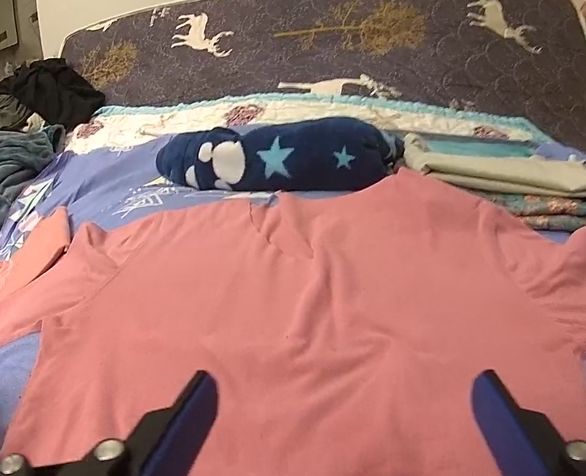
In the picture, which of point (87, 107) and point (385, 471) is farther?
point (87, 107)

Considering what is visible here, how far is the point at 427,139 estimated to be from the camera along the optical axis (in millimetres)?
712

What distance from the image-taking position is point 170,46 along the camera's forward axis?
3.747 feet

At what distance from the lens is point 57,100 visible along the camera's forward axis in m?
1.022

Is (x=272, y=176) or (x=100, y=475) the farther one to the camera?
(x=272, y=176)

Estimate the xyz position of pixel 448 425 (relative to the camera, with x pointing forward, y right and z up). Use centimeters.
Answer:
(17.9, 8.5, -10.5)

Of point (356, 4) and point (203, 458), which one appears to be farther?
point (356, 4)

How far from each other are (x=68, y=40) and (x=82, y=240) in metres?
1.417

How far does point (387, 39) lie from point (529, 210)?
2.873 feet

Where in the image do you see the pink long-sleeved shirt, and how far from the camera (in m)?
(319, 326), 0.253 m

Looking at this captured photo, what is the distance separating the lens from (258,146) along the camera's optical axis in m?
0.506

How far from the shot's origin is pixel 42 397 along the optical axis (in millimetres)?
212

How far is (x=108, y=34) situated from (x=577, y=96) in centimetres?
164.4

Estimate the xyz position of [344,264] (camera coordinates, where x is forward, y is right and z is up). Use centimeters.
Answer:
(30.3, 4.2, -2.1)

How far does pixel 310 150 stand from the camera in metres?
0.471

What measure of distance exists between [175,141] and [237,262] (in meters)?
0.359

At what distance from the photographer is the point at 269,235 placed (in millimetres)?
352

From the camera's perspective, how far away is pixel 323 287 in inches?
11.14
